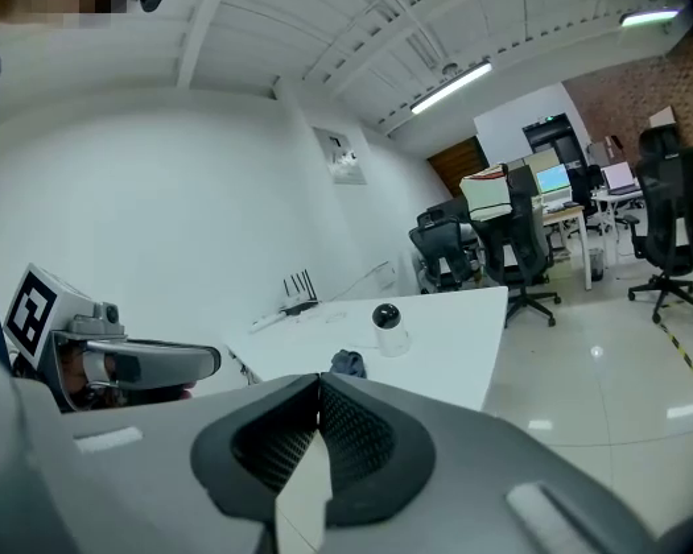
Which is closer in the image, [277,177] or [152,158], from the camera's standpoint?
[152,158]

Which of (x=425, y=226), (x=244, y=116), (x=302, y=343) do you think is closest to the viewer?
(x=302, y=343)

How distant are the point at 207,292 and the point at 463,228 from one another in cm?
244.6

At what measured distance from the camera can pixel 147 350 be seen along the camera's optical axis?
96 millimetres

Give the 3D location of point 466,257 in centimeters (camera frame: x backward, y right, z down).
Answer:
(-181.8, 117.2, -18.4)

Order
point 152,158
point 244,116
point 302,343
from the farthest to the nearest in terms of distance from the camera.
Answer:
point 244,116 → point 152,158 → point 302,343

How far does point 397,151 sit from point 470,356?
3826 mm

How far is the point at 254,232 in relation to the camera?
1222 millimetres

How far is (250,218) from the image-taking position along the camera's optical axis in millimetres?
1211

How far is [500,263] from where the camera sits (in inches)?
53.17

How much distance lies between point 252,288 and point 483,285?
245.7 centimetres

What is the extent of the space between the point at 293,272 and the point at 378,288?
2.376 ft

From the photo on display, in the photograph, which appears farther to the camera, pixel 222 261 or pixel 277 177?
pixel 277 177

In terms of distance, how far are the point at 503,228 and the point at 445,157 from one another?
4.217m

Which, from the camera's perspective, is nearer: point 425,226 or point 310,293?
point 310,293

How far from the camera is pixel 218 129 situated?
1.096 m

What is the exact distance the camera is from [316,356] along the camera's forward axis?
21.33 inches

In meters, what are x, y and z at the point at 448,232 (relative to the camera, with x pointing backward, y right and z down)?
(-1.808, 0.976, -0.419)

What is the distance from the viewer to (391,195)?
241.0cm

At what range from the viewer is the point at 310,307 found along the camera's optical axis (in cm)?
112.6

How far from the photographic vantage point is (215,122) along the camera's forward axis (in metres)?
1.082

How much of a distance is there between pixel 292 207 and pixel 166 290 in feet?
3.424

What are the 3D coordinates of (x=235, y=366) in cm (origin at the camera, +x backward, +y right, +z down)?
(-99.6, -63.6, 52.5)
